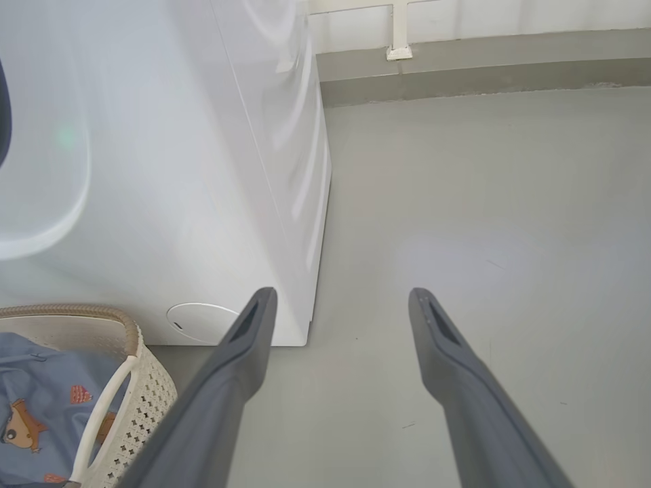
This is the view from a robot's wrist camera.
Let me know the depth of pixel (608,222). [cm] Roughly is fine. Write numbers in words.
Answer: fifty-three centimetres
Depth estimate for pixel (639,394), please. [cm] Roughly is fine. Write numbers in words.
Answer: thirty-six centimetres
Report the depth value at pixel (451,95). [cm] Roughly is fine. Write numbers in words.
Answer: ninety-one centimetres
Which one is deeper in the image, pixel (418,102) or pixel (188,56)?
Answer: pixel (418,102)
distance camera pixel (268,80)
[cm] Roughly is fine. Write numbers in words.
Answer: thirty centimetres
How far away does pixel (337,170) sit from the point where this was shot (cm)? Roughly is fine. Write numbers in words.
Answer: seventy-three centimetres
